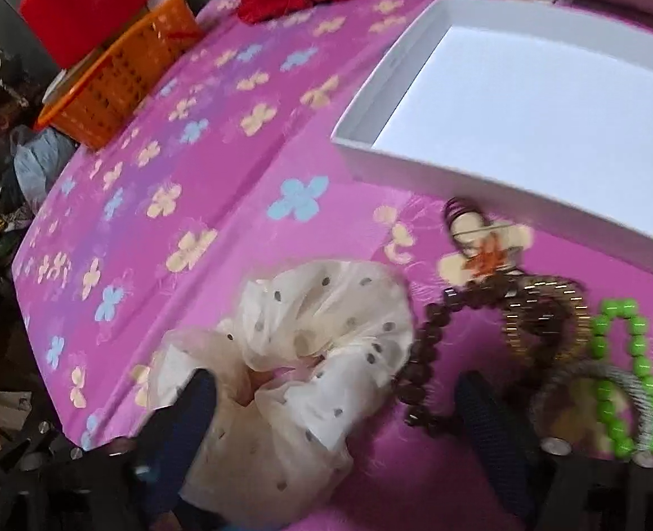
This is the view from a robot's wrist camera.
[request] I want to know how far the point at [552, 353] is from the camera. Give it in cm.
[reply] around 11.2 cm
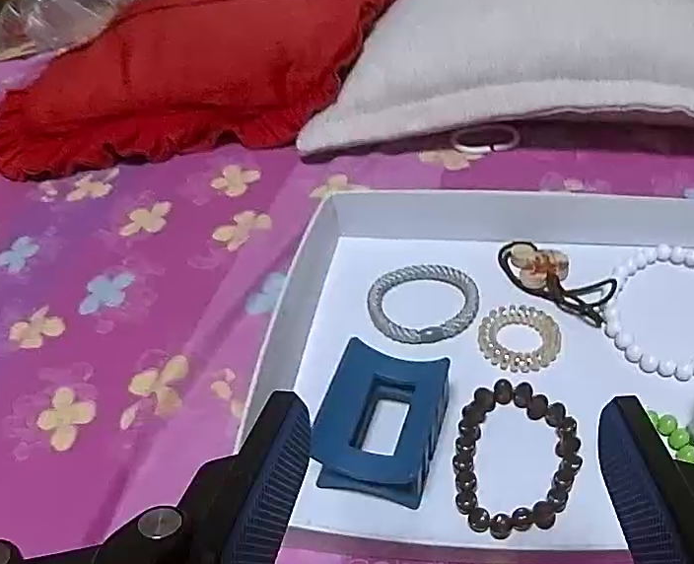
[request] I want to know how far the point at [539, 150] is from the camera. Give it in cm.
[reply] around 42.8 cm
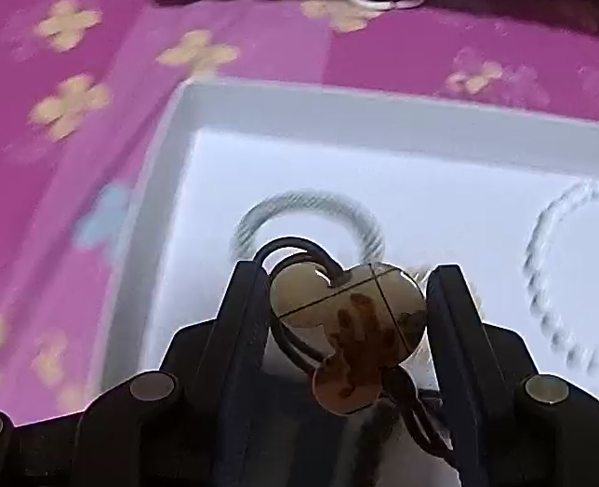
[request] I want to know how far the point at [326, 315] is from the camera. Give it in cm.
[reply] around 13.2 cm
